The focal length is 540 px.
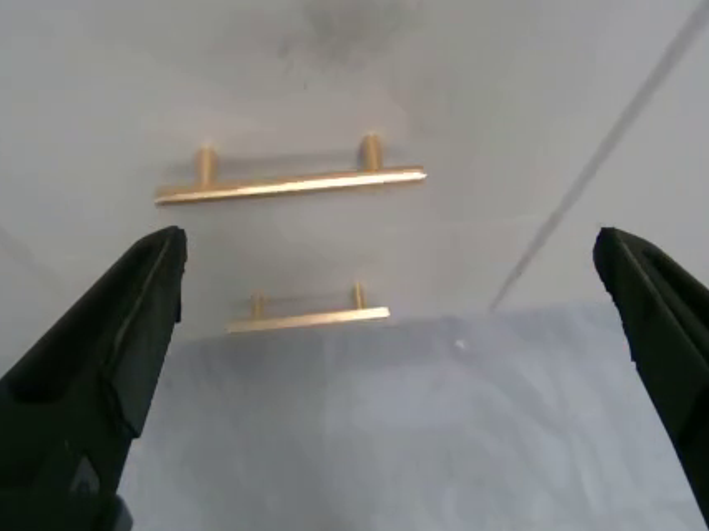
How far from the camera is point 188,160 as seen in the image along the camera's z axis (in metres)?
0.349

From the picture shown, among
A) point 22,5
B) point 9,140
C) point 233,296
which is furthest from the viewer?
point 233,296

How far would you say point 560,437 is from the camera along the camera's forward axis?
69.4 centimetres

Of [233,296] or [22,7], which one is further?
[233,296]

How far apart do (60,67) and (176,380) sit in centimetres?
50.2

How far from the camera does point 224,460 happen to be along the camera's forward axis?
0.676m

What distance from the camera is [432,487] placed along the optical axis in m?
0.673

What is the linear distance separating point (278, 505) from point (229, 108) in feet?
1.730

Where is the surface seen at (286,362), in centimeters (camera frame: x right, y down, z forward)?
(-8.9, 12.7, 71.4)

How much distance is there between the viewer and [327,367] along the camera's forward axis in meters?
0.715

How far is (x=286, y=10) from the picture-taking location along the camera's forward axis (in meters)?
0.263

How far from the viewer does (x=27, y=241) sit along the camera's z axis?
15.98 inches

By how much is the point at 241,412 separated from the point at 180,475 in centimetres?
10.2

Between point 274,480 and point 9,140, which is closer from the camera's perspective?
point 9,140

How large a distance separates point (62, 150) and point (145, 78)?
8.0 centimetres

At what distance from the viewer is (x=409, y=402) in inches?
27.39

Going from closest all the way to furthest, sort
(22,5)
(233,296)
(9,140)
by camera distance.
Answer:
(22,5) < (9,140) < (233,296)

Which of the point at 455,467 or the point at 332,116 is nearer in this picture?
the point at 332,116

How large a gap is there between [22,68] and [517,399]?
63.2 centimetres

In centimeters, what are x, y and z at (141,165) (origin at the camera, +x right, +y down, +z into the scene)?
(-13.7, -6.5, 34.7)

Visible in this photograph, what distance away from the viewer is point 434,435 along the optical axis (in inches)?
26.90

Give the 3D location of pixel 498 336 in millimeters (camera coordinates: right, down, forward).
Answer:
(194, 94, 729)

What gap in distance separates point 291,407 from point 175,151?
439mm
